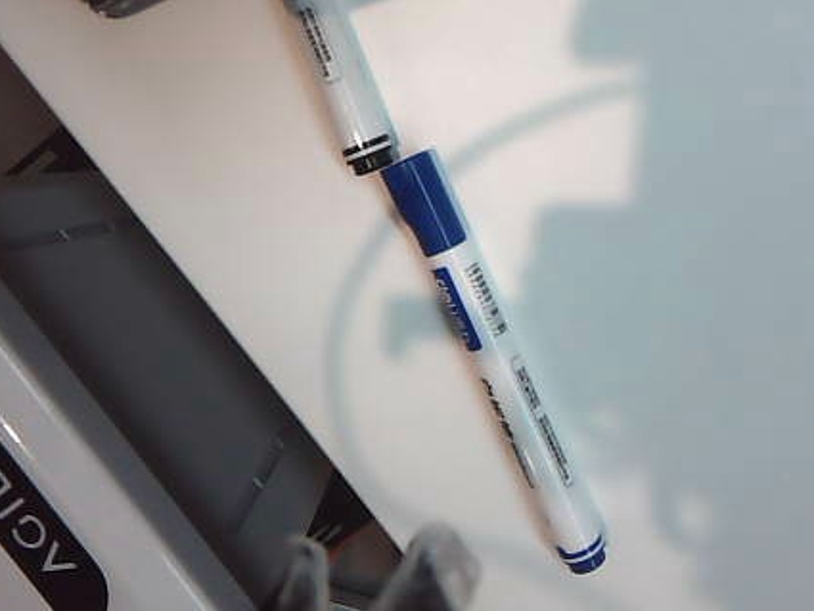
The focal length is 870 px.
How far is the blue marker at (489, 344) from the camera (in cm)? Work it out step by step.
Actual size ~ 14.8 cm
Edges: (406, 160), (592, 569)
Apparent size = sqrt((592 - 406)**2 + (569 - 160)**2) = 449 px
Depth = focal length * actual size / apparent size = 870 * 14.8 / 449 = 28.7 cm
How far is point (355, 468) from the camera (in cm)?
30.3
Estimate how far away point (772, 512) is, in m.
0.283
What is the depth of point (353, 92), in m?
0.265
